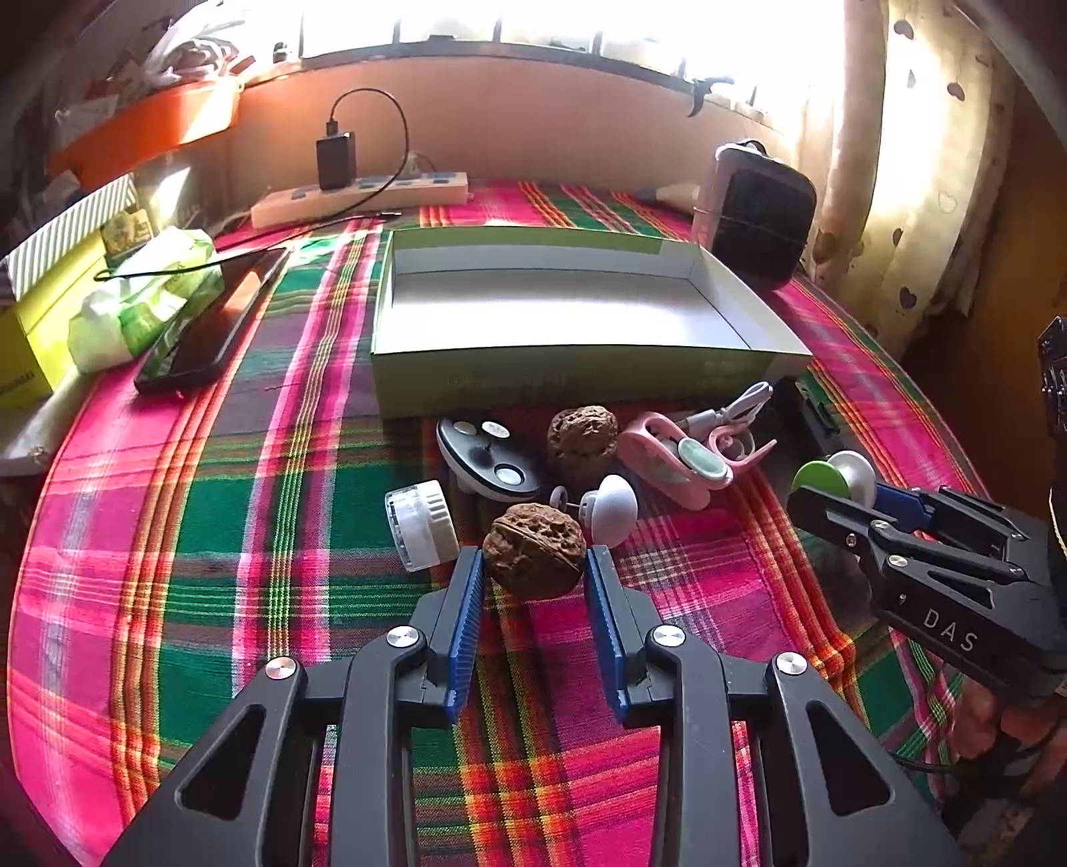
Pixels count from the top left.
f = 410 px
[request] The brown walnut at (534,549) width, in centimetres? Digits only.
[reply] 2.9
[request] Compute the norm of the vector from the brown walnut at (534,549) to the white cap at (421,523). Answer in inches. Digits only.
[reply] 1.4
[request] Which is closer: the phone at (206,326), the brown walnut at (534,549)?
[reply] brown walnut
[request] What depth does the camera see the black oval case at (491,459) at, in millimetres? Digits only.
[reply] 142
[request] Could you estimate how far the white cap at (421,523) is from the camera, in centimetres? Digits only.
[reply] 11.7
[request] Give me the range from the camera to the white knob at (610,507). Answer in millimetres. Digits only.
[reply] 134
